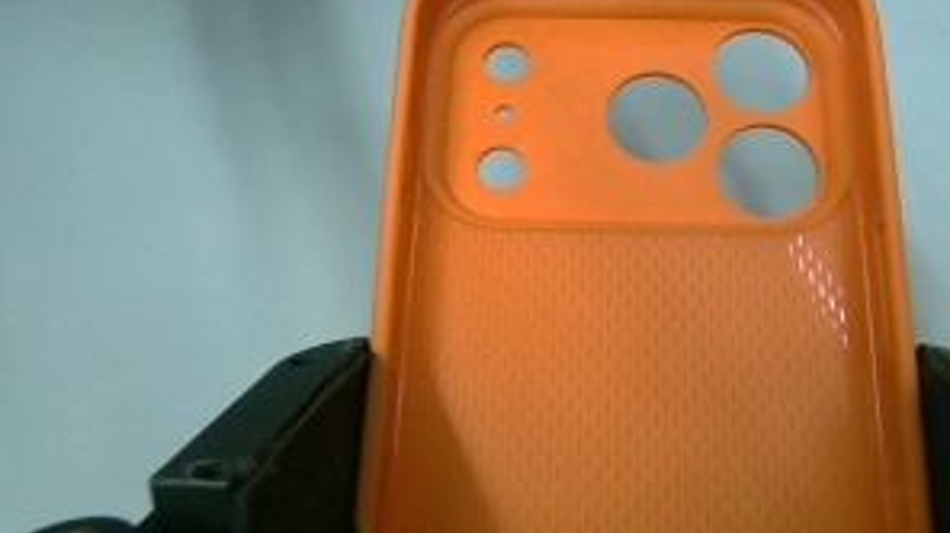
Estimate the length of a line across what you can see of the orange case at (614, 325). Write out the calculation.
Physical span ≈ 6.6 cm
Edges: (374, 327), (907, 324)
Span in the image = √((907 - 374)² + (327 - 324)²) = 533 px
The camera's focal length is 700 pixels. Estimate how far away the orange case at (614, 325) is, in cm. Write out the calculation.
Depth = focal length × physical span / span in the image = 700 × 6.6 / 533 = 8.7 cm
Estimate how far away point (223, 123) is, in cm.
17.6
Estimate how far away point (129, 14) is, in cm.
18.8
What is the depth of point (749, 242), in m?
0.095
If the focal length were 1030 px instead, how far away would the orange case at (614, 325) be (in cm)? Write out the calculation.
Depth = focal length × physical span / span in the image = 1030 × 6.6 / 533 = 12.8 cm
